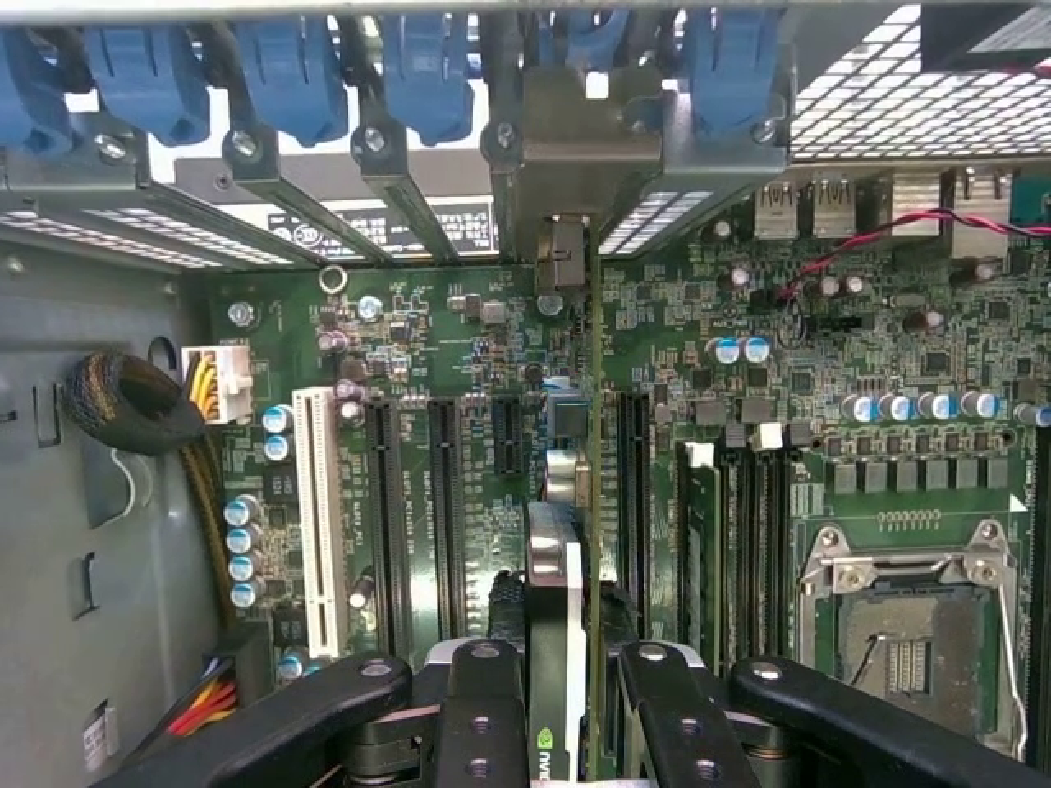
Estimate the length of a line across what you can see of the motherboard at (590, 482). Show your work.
Physical size ≈ 27.5 cm
Endpoints: (225, 469), (1036, 498)
Size in pixels = √((1036 - 225)² + (498 - 469)²) = 812 px
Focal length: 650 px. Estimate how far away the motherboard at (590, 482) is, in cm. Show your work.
Distance = focal length × physical size / size in pixels = 650 × 27.5 / 812 = 22.0 cm
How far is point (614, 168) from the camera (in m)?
0.103
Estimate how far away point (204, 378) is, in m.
0.185
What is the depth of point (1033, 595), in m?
0.223
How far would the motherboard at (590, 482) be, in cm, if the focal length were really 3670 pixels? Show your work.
Distance = focal length × physical size / size in pixels = 3670 × 27.5 / 812 = 124.3 cm
